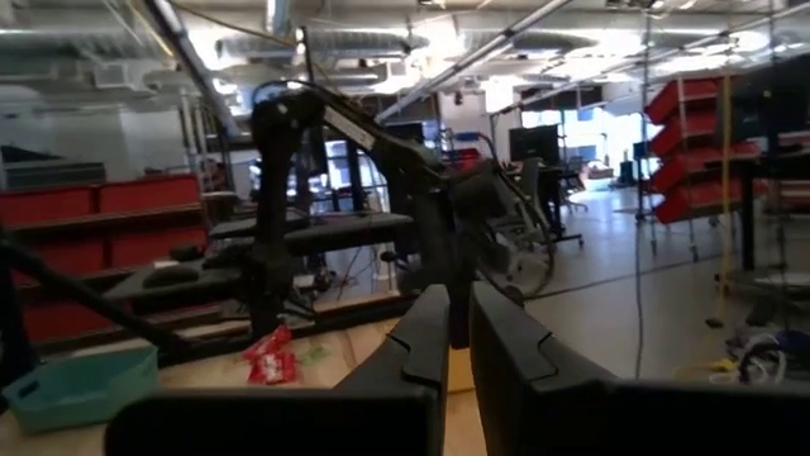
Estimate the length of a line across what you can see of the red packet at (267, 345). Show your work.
Physical size ≈ 7.6 cm
Endpoints: (248, 359), (289, 331)
Size in the image = √((289 - 248)² + (359 - 331)²) = 50 px
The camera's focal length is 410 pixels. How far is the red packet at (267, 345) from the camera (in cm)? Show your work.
Depth = focal length · physical size / size in the image = 410 · 7.6 / 50 = 62.3 cm
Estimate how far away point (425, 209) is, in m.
0.52
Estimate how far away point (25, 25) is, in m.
3.40
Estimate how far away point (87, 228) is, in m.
2.24
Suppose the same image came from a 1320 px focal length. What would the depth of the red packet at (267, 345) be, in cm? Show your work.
Depth = focal length · physical size / size in the image = 1320 · 7.6 / 50 = 200.6 cm
